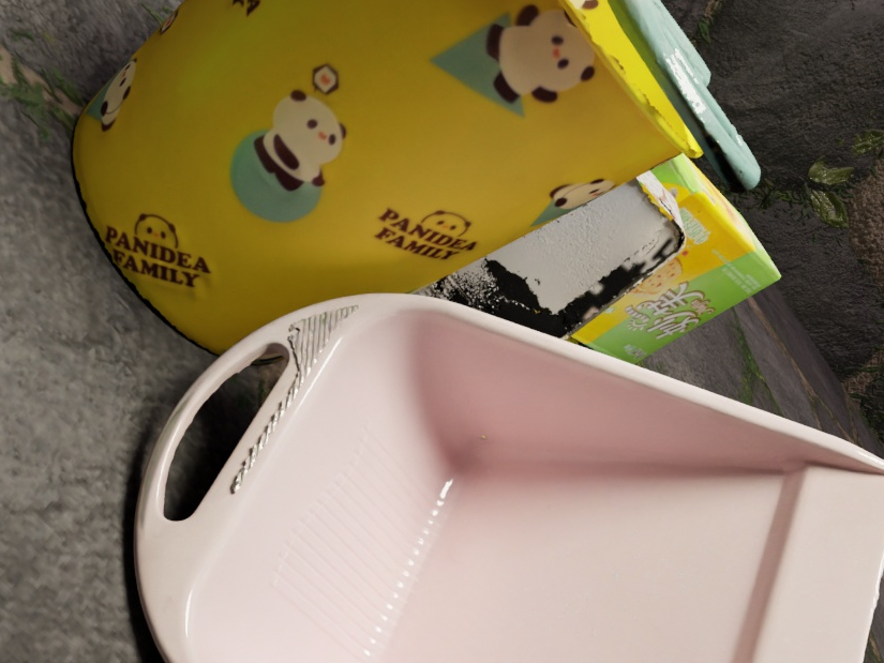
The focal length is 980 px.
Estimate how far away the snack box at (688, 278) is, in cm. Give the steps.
Endpoints: (568, 337), (750, 227)
Real size ≈ 17.1 cm
Size in pixels = √((750 − 568)² + (337 − 227)²) = 213 px
Distance = focal length × real size / size in pixels = 980 × 17.1 / 213 = 78.7 cm
